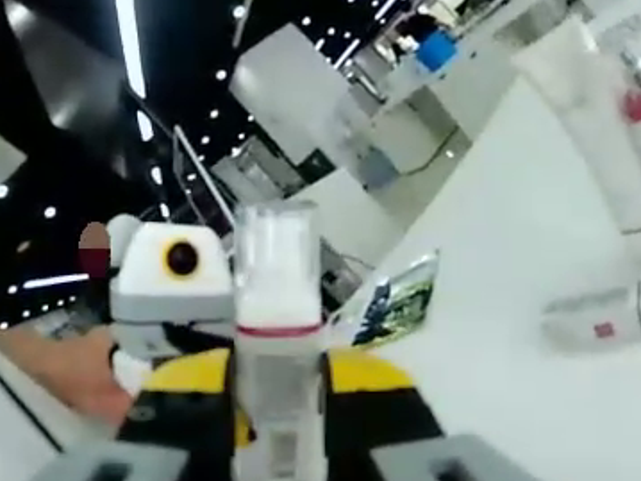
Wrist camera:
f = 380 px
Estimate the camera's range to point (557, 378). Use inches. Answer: ~8.4 inches
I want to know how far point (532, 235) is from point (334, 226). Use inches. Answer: ~69.2 inches
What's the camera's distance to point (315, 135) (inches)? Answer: ~173.1 inches
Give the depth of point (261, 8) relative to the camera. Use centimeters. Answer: ~381.5 centimeters
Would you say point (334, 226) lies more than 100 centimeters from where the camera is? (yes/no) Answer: yes
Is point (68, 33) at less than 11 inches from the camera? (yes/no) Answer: no
